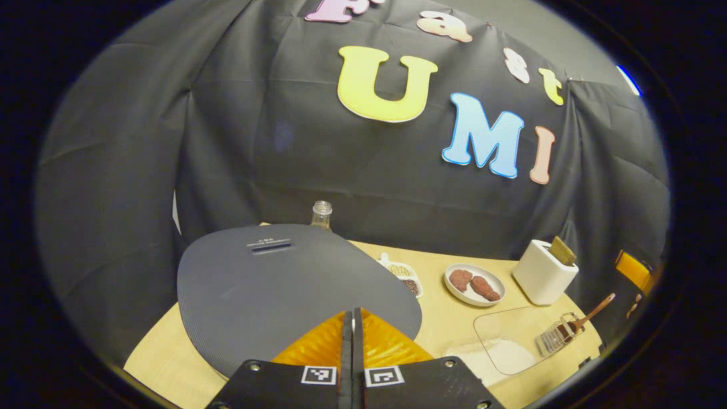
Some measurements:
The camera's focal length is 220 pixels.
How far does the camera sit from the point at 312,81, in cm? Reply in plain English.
The point at 312,81 is at a depth of 60.4 centimeters.
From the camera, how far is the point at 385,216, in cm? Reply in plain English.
In camera coordinates, the point at 385,216 has a depth of 79.6 centimeters.
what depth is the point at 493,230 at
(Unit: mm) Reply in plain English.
The point at 493,230 has a depth from the camera of 867 millimeters.
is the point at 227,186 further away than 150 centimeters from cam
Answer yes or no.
no
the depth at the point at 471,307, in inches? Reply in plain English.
Seen from the camera, the point at 471,307 lies at a depth of 18.6 inches.
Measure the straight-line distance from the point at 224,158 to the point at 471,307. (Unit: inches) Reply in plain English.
A straight line from the point at 224,158 to the point at 471,307 would be 37.7 inches long.
